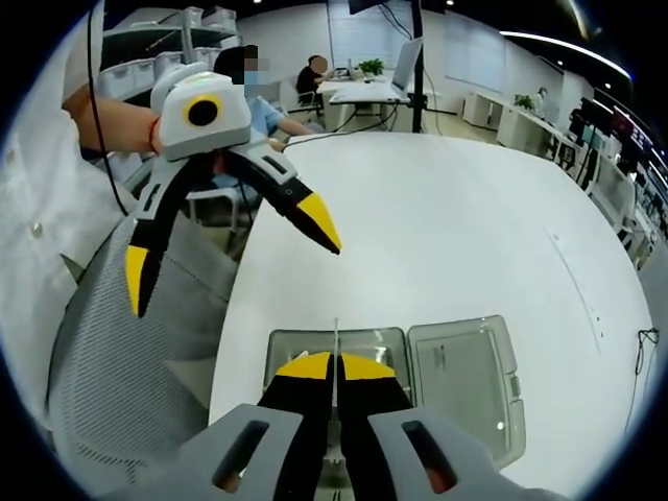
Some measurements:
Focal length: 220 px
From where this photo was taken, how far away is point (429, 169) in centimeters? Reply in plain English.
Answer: Maybe 43.5 cm.
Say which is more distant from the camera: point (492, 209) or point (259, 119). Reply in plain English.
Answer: Point (259, 119) is further away.
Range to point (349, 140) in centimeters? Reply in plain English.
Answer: Close to 56.6 cm.
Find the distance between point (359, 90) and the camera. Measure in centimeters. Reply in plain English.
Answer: Its depth is about 69.7 cm.
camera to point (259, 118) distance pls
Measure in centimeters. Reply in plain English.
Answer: Roughly 81.1 cm.
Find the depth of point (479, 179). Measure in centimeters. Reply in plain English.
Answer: Its depth is about 41.0 cm.
